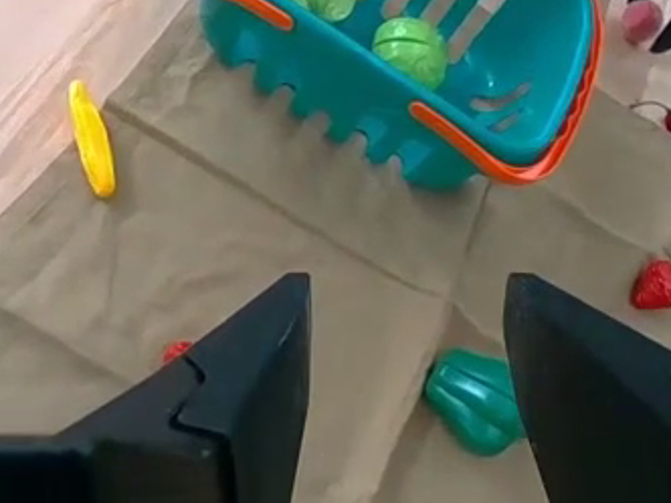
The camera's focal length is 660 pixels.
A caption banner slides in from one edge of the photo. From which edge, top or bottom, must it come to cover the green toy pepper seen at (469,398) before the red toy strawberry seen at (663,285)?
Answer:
Bottom.
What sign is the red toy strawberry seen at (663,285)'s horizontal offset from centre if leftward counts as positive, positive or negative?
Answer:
Negative.
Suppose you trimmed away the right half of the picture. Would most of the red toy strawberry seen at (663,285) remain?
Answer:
No.
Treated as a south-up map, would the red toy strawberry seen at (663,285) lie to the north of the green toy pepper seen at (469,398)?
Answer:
No.
